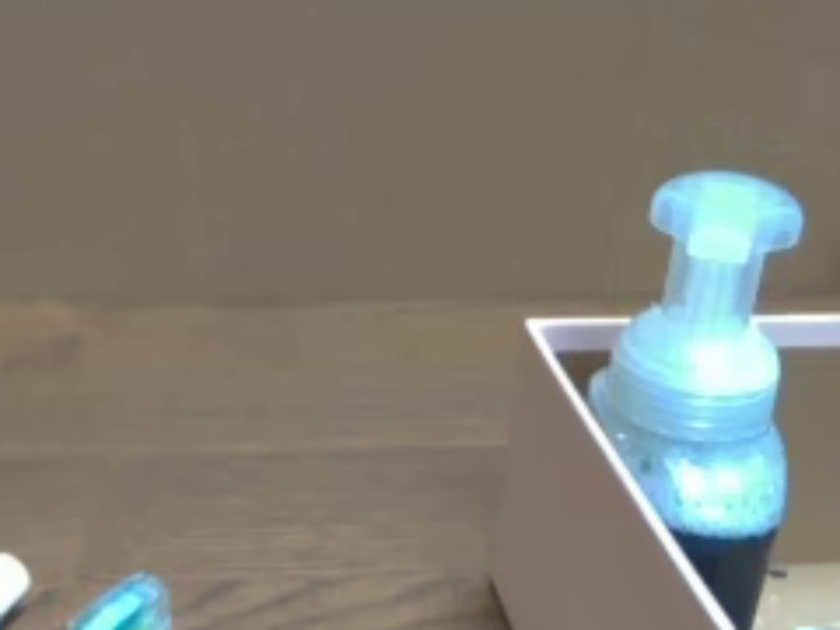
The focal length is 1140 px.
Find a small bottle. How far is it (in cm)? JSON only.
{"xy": [684, 386], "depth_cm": 27.8}
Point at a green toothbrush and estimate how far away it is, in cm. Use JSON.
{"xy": [117, 628], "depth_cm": 35.1}
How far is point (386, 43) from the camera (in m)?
0.559
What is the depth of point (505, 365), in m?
0.563
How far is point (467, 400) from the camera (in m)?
0.528
